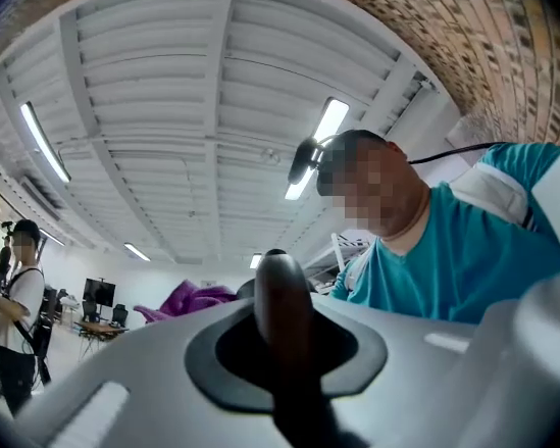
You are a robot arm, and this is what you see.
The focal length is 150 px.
Q: closer one? point (287, 180) / point (246, 276)
A: point (287, 180)
Q: I need to know if point (376, 339) is closer than 0.031 m to the camera. (yes/no)
A: no
Q: Measure how far point (246, 276) and point (361, 109) are from each other. [m]
A: 4.99 m
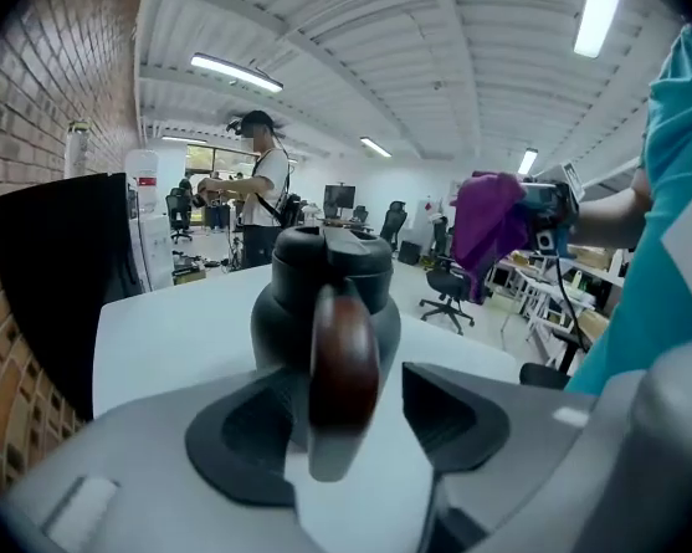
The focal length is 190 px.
Q: closer one? point (194, 318) / point (395, 286)
A: point (194, 318)
Q: I need to know if point (409, 113) is closer than 1 m to the camera. (yes/no)
A: no
Q: Measure how far point (276, 196) and point (408, 173) are from each other. [m]
A: 4.44 m
